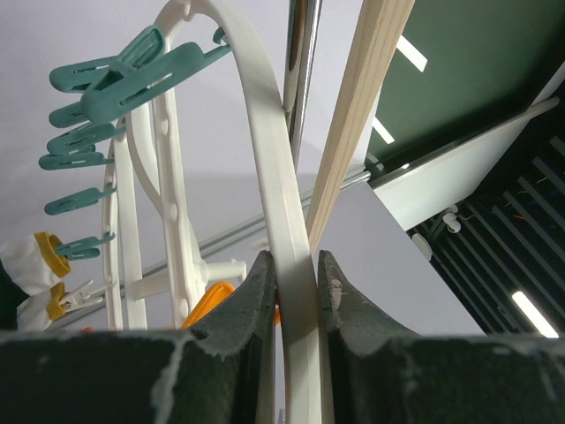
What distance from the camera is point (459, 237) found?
2.431 m

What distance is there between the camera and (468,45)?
42.07 inches

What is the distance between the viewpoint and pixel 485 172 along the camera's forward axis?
6.475 ft

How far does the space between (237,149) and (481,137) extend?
1174 mm

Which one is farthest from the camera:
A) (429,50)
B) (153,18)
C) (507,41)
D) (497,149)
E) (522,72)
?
(497,149)

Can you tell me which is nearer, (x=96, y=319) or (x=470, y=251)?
(x=96, y=319)

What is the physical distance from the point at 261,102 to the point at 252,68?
0.014m

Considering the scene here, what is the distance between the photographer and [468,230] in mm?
2344

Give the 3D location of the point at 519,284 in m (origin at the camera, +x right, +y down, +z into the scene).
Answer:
(1.410, 0.433, 2.179)

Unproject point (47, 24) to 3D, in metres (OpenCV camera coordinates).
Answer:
(-0.233, -0.186, 0.390)

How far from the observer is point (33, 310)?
1.496 feet

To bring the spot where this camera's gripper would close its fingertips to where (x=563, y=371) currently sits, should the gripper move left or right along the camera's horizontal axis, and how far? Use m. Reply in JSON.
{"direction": "right", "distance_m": 0.017}

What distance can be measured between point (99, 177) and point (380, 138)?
886 millimetres

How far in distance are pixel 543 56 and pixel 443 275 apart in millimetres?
1795

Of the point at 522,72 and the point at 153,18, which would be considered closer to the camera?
the point at 153,18

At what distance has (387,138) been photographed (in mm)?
1241

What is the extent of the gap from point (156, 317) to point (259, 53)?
30.14 inches

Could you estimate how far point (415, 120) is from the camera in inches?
49.09

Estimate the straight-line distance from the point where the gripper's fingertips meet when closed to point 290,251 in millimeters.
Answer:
27

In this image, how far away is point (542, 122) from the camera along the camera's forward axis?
1.618 meters

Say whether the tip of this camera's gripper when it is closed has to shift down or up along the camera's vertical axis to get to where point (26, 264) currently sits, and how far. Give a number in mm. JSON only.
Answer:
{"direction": "down", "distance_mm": 43}

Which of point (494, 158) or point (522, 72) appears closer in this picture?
point (522, 72)

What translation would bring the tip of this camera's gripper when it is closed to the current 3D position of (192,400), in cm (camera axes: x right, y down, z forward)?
(-1.6, 0.0, -11.0)

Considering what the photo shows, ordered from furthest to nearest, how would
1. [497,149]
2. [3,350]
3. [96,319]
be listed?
[497,149]
[96,319]
[3,350]

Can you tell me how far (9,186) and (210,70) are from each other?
0.303m

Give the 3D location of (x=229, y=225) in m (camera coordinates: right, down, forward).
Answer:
(-0.116, 0.031, 0.865)

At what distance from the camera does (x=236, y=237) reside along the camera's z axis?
862 mm
